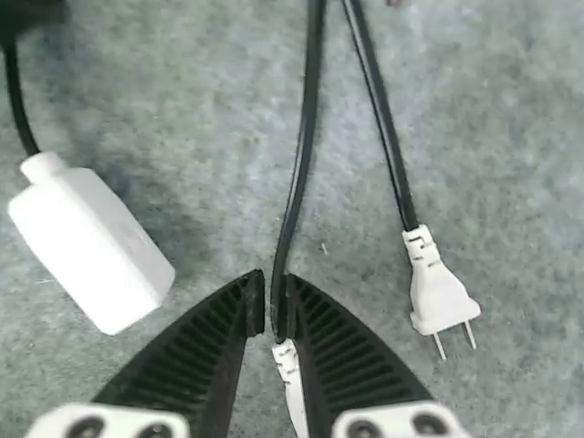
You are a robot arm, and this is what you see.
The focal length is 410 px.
(1) Depth of the point at (358, 250) from the viewer, in metres?
Solution: 0.159
(2) Taking depth into account, what's the distance between the point at (358, 250) and the socket block seen at (92, 256), in metres?
Solution: 0.092
(3) quick check: the point at (164, 202) or the socket block seen at (92, 256) closer to cam?
Solution: socket block seen at (92, 256)
(4) Out of the point at (48, 268) and the point at (125, 162), which one is the farther away?
Solution: point at (125, 162)
(5) What is the depth value of the point at (173, 55), in metres?
Solution: 0.138
(6) What's the depth to the point at (40, 270), in metres?
Solution: 0.149
(7) Tell me the distance from the camera to the point at (180, 164). (in metres)
Solution: 0.146
